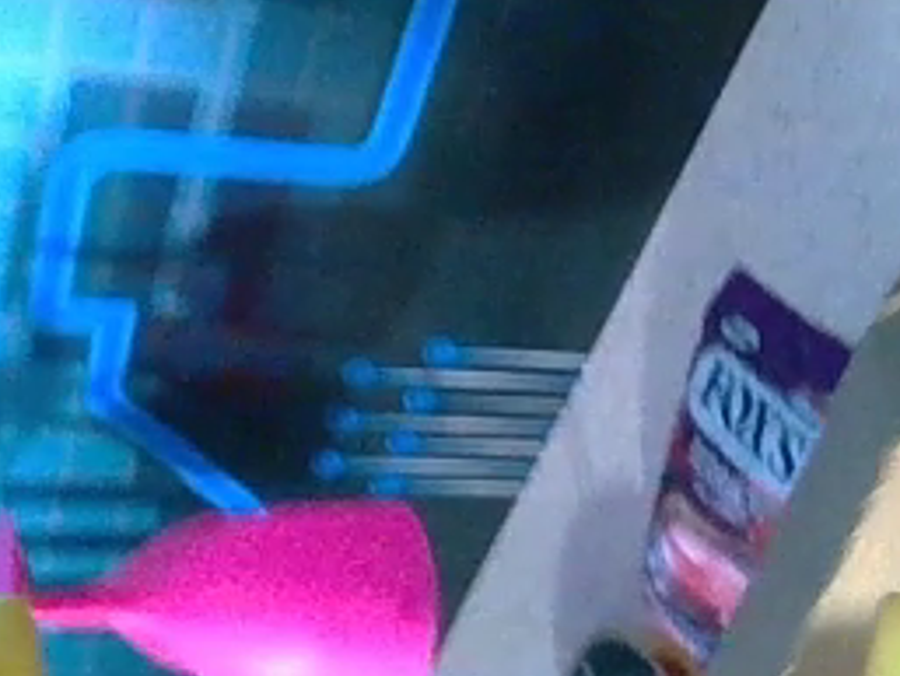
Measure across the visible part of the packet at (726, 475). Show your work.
Actual size ≈ 15.6 cm
Endpoints: (667, 639), (788, 307)
Size in the image = √((788 - 667)² + (639 - 307)²) = 353 px
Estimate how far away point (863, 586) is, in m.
0.280
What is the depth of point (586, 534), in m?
0.732
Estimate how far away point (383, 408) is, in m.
0.735
